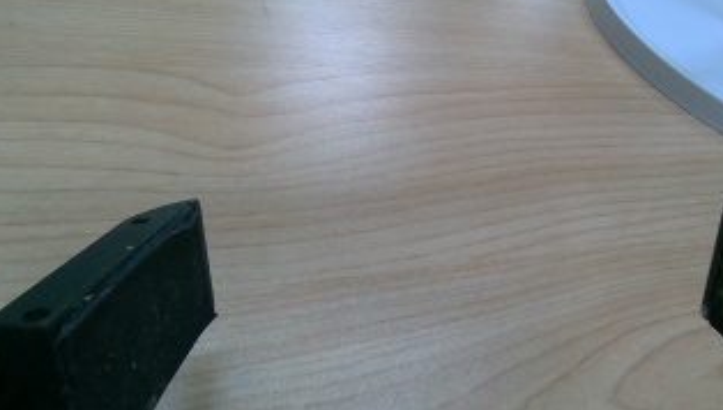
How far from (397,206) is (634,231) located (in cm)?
8.3

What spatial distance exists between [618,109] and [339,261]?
148mm

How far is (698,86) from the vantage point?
210mm

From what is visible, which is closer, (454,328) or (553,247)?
(454,328)

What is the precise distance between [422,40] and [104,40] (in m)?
0.118

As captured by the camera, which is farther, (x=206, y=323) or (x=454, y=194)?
(x=454, y=194)

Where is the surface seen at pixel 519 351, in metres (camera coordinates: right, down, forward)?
(0.041, 0.038, 0.126)

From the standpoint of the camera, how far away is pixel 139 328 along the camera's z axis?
0.226 feet

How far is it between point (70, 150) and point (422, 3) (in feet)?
0.526

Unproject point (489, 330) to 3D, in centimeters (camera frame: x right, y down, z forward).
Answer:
(3.4, 3.3, 12.9)

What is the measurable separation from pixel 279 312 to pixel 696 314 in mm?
124

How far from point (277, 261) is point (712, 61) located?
23.6cm

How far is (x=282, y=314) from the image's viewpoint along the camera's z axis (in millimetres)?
123

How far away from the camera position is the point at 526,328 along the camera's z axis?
13.1 centimetres

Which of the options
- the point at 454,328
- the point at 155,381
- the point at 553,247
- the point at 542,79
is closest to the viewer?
the point at 155,381

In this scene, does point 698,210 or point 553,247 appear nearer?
point 553,247

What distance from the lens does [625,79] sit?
0.733ft

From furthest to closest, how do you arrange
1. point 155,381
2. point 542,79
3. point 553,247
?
point 542,79, point 553,247, point 155,381

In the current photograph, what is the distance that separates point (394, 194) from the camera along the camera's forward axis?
0.502ft

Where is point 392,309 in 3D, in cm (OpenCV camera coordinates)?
(0.8, 2.7, 12.8)

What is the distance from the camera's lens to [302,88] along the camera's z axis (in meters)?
0.177

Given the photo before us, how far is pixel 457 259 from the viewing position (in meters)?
0.141

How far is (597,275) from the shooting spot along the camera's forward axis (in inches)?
5.76
